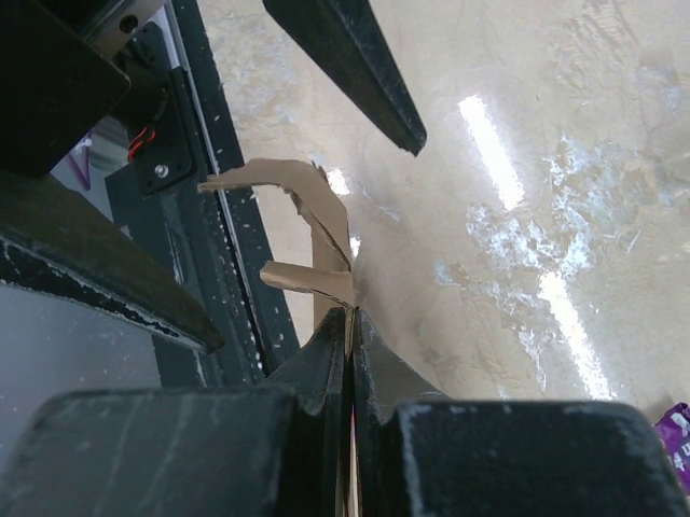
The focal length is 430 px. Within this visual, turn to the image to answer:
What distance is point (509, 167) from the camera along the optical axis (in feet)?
1.12

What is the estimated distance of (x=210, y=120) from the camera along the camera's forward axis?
1.464 ft

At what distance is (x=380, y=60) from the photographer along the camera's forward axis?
0.343 feet

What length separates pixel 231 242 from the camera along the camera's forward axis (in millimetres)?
417

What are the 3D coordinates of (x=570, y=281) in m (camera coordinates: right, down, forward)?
(0.162, 0.012, 0.315)

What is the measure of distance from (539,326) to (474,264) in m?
0.07

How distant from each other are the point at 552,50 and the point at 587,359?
24.6 centimetres

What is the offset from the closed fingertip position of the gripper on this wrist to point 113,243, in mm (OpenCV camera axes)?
(-65, -24, -33)

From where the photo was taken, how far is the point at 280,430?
0.110ft

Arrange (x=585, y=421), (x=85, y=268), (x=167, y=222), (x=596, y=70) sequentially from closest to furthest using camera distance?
(x=585, y=421) < (x=85, y=268) < (x=596, y=70) < (x=167, y=222)

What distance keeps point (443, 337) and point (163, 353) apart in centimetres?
27.3

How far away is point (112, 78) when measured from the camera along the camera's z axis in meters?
0.13

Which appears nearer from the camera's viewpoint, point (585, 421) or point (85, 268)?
point (585, 421)

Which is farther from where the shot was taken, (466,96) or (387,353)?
(466,96)

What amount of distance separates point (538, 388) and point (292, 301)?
0.21 metres

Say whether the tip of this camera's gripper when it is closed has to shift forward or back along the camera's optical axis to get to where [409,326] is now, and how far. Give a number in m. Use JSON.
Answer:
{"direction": "forward", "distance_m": 0.201}

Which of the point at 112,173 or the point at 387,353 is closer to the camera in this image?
the point at 387,353

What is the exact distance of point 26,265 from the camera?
0.300 ft

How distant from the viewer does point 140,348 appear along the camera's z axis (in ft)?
1.40

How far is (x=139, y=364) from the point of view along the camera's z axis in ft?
1.40

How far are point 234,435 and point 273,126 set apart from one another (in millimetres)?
422

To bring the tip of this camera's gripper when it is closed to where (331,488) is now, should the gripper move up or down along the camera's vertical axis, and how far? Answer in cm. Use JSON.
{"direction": "down", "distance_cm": 1.6}

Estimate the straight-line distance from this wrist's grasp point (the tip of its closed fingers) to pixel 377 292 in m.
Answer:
0.21

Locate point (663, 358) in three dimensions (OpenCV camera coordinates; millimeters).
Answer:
(215, 64, 290)

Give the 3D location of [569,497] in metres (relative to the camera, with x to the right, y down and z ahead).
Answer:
(0.015, 0.016, 0.029)

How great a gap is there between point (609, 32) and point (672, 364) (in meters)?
0.25

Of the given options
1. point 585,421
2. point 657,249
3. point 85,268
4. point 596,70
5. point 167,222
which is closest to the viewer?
point 585,421
